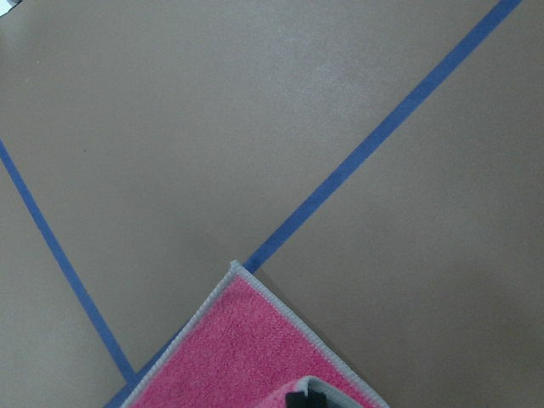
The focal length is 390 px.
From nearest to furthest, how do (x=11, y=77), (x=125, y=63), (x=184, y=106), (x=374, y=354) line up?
1. (x=374, y=354)
2. (x=184, y=106)
3. (x=125, y=63)
4. (x=11, y=77)

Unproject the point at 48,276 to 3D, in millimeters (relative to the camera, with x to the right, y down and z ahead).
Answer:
(-193, 64, 338)

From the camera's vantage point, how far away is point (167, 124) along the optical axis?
1.056ft

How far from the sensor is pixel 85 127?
0.357 meters

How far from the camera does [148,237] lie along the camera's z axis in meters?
0.307

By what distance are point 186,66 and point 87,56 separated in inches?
4.74

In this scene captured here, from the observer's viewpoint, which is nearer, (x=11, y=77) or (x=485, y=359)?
(x=485, y=359)

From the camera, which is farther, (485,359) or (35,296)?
(35,296)

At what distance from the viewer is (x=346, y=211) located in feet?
0.830

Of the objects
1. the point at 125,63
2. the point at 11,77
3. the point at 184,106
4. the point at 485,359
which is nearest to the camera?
the point at 485,359

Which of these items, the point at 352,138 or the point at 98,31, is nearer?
the point at 352,138

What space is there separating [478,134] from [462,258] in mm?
74

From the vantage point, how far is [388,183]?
0.247m

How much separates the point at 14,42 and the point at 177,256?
32.9cm

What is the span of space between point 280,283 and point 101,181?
185 millimetres

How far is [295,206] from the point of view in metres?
0.267

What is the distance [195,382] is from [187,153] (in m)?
0.167

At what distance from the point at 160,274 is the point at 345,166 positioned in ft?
0.520

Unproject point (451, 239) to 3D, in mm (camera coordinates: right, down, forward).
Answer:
(104, 21, 228)

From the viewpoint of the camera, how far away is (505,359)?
0.207m

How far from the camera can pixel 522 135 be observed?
8.83 inches

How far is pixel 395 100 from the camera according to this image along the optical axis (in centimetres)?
25.5

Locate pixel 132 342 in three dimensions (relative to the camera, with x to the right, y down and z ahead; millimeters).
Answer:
(-105, 104, 293)
